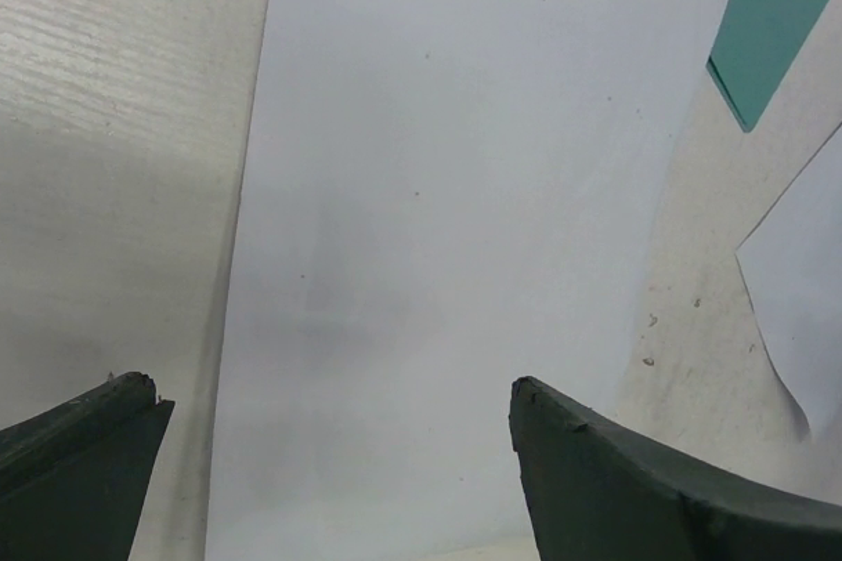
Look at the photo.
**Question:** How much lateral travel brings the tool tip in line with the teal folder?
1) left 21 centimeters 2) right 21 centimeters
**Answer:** 2) right 21 centimeters

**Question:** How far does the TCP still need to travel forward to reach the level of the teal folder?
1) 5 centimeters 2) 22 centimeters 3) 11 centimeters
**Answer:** 2) 22 centimeters

